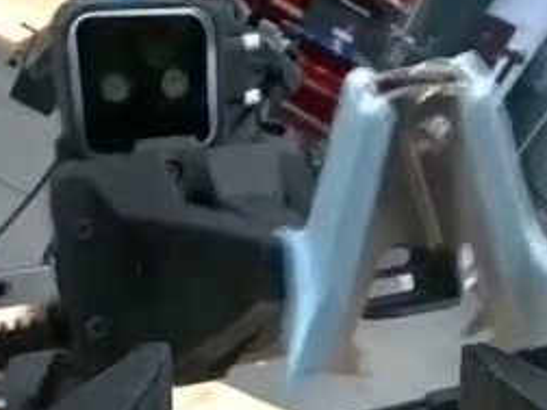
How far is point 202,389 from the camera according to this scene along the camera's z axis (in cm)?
82.0

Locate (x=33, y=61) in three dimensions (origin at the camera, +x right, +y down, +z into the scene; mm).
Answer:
(-678, -401, 1999)

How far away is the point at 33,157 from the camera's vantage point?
3046 millimetres

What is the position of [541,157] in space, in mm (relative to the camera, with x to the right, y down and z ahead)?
(1985, -346, 5289)

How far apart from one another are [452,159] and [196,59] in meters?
0.138

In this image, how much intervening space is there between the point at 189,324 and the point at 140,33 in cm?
10.0

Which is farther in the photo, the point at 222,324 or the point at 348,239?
the point at 222,324

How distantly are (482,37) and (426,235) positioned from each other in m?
4.680

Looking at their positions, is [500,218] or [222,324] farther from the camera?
[222,324]

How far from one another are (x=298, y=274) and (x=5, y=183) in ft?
9.217

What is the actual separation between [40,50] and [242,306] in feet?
6.635

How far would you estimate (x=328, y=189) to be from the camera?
107 mm

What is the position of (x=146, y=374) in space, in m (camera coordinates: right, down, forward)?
(-0.017, 0.022, 0.091)

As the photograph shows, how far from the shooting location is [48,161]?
307.3cm

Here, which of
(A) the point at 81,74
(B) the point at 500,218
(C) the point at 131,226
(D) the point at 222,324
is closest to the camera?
(B) the point at 500,218

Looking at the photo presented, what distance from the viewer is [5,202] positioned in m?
2.613

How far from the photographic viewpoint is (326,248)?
106 millimetres

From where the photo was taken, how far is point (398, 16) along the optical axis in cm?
452.6

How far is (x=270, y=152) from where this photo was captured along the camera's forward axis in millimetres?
197

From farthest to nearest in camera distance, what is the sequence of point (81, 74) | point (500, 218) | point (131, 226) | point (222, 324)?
point (81, 74) → point (131, 226) → point (222, 324) → point (500, 218)

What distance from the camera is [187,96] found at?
0.740 feet

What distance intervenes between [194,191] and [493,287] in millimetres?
103

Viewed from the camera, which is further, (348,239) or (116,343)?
(116,343)
